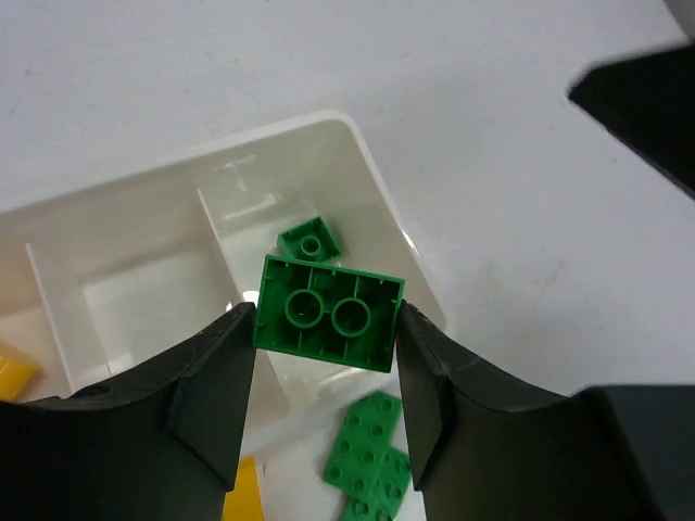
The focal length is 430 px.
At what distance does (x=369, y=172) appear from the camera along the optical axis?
0.226 m

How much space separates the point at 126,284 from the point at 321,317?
0.184m

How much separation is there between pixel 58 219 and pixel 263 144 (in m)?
0.106

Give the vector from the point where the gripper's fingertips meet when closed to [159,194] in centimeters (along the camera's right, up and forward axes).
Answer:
(-9.4, 5.4, 7.2)

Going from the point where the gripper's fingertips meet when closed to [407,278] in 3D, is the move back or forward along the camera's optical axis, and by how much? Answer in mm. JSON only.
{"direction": "forward", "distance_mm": 80}

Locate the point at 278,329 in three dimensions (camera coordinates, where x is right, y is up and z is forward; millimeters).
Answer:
(-25, -22, 147)

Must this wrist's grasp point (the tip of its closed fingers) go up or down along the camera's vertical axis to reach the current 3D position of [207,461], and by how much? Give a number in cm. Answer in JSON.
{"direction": "down", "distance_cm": 2.7}

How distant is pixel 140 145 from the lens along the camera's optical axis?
0.988ft

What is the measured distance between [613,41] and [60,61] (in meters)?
0.506

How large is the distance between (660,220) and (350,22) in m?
0.329

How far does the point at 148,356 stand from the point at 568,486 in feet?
0.865

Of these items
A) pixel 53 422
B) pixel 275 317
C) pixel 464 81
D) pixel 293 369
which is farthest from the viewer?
pixel 464 81

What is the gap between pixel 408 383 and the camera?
0.124 m

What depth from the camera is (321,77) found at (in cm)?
34.8

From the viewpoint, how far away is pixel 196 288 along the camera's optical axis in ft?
0.909

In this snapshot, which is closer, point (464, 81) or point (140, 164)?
point (140, 164)

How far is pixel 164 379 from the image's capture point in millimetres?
81

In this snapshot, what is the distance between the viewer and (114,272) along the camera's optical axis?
0.269 m

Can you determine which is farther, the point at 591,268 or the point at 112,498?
the point at 591,268

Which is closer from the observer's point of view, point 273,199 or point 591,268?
point 273,199

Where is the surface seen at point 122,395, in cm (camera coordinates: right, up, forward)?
(-3.7, -2.1, 6.9)

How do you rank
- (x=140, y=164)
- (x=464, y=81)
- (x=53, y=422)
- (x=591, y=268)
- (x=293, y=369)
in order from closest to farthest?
(x=53, y=422) → (x=140, y=164) → (x=293, y=369) → (x=591, y=268) → (x=464, y=81)

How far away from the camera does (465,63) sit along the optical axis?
38.4 cm

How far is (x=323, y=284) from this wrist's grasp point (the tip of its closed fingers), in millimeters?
11

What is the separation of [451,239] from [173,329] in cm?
20.9

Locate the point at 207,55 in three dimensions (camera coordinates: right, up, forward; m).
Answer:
(-0.112, 0.166, 0.333)

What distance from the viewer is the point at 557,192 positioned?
363 millimetres
